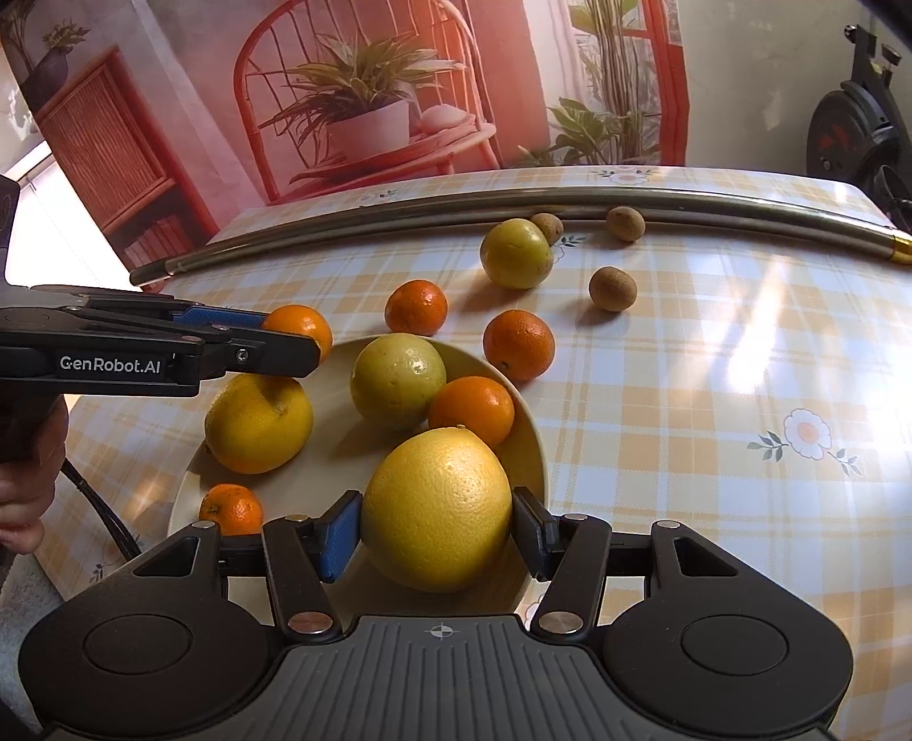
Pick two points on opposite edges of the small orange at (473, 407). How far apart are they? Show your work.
Real size ≈ 3.7 cm
Opposite edges: (435, 395), (513, 420)
Apparent size = √((513 − 435)² + (420 − 395)²) = 82 px
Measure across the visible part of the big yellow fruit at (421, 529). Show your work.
Real size ≈ 4.9 cm
Opposite edges: (383, 573), (491, 451)
Apparent size = √((491 − 383)² + (573 − 451)²) = 163 px
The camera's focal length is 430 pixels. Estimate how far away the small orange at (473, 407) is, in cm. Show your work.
Distance = focal length × real size ÷ apparent size = 430 × 3.7 ÷ 82 = 19.4 cm
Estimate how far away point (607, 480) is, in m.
0.178
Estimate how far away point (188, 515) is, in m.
0.201
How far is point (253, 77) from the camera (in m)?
0.472
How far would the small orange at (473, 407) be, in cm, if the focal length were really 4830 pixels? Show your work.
Distance = focal length × real size ÷ apparent size = 4830 × 3.7 ÷ 82 = 217.9 cm
